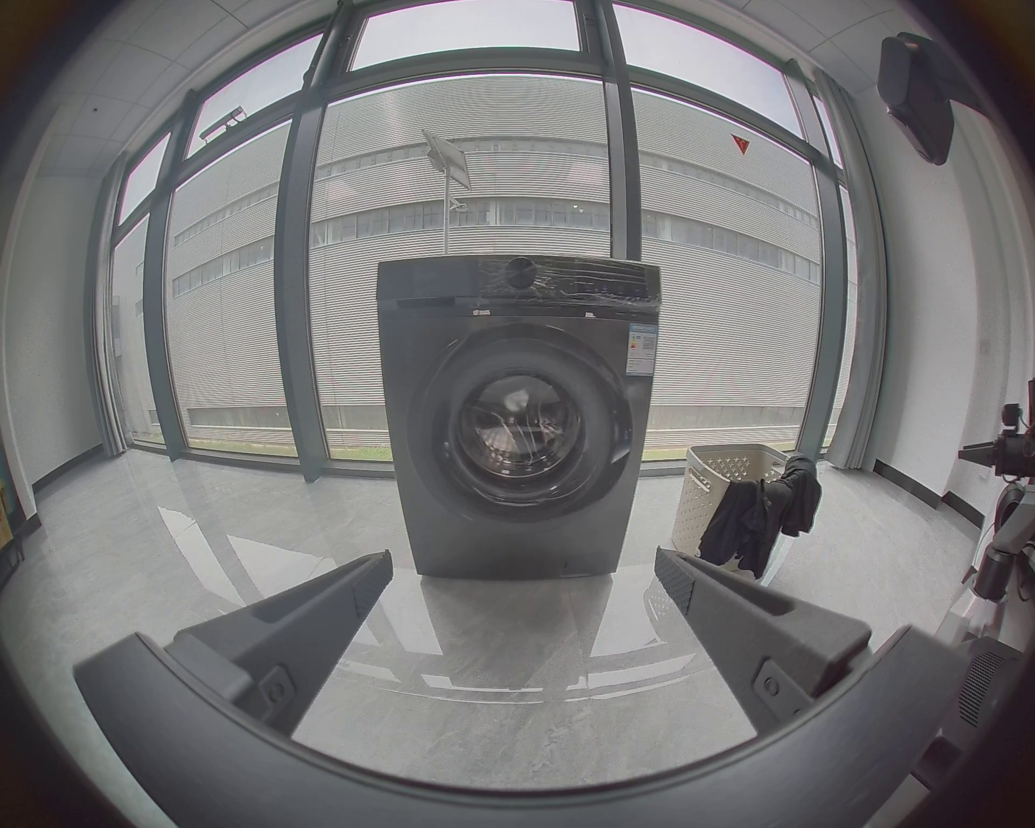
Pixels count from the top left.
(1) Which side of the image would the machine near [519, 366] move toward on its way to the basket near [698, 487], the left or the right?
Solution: right
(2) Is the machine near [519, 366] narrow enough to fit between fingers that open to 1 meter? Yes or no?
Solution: yes
